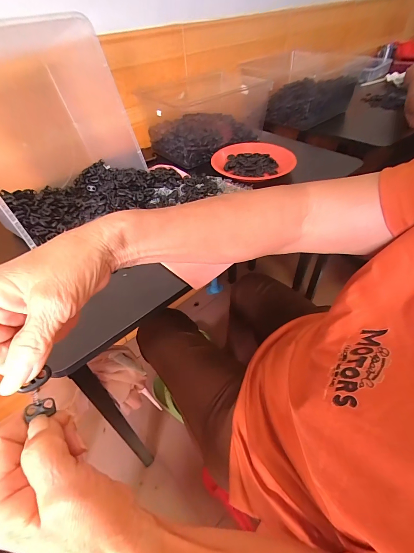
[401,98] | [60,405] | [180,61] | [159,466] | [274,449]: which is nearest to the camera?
[274,449]

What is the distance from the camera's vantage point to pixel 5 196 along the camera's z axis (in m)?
0.509

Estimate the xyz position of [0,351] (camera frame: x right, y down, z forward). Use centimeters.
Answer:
(-13.8, 5.0, 18.6)

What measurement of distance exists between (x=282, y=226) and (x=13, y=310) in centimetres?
24.7

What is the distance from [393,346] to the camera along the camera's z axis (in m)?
0.240

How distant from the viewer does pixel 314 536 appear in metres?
0.307

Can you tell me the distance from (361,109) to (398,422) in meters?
1.231

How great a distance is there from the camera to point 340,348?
272mm

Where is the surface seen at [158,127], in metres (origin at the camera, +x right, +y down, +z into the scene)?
(-0.124, -0.383, 0.715)

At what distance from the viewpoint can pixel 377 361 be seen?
236mm

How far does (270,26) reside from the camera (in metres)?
0.902

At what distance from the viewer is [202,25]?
2.436 ft

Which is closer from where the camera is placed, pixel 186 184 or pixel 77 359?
pixel 77 359

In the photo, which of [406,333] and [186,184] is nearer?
[406,333]

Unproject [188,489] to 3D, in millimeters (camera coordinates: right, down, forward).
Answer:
(-58, 658, 860)

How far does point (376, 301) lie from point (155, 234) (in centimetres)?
21.9

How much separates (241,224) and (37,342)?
0.196 m

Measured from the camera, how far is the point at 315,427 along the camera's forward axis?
0.235m

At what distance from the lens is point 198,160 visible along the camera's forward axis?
70.3cm

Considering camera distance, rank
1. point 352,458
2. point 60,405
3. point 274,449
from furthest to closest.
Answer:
1. point 60,405
2. point 274,449
3. point 352,458

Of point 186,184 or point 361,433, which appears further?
point 186,184

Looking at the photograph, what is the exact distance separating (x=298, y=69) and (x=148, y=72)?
2.320 feet

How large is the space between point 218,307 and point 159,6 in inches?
38.99
